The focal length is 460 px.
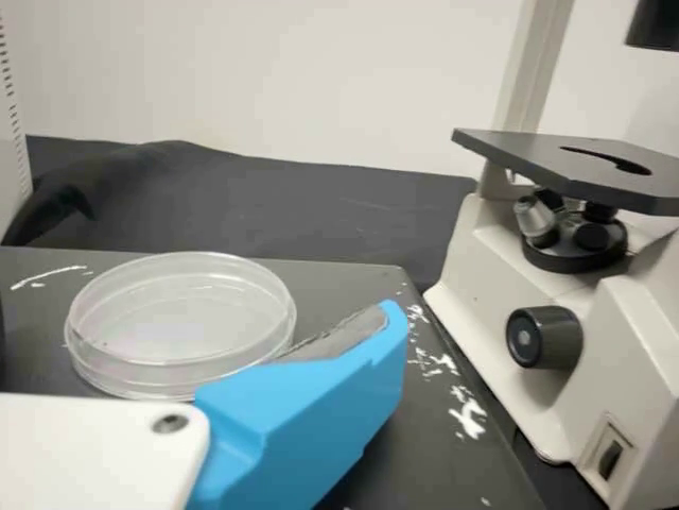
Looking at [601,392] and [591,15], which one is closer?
[601,392]

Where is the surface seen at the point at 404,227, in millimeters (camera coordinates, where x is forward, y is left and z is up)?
(722, -101, 41)

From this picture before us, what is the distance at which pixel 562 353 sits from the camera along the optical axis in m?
0.302

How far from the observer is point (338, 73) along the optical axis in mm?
973

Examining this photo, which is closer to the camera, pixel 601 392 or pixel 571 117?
pixel 601 392

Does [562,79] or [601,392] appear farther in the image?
[562,79]

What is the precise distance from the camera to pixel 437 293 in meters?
0.492

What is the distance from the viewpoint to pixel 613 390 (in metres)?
0.277

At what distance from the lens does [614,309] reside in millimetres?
281

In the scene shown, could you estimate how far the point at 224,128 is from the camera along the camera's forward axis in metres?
1.030

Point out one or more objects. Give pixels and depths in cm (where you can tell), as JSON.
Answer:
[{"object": "clear round petri dish", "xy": [180, 317]}, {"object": "scratched black metal tray", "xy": [446, 425]}, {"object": "microscope", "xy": [562, 319], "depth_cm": 30.9}]

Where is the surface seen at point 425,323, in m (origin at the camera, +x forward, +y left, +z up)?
(0.227, -0.042, -0.034)

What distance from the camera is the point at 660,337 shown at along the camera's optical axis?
0.262m

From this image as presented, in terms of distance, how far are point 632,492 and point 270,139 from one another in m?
0.925

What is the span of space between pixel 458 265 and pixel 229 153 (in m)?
0.718

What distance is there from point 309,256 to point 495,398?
302 mm

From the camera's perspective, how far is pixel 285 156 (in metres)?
1.050

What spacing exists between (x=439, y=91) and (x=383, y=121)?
0.131 m
